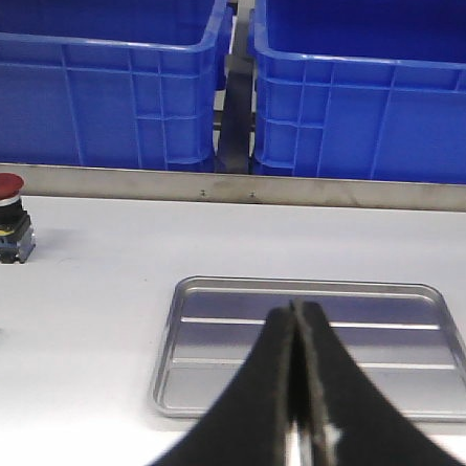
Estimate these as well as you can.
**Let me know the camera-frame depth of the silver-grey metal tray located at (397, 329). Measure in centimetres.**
43.4 cm

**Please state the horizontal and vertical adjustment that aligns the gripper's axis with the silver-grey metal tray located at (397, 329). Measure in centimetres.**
8.9 cm to the right / 18.1 cm down

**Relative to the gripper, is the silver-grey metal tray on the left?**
no

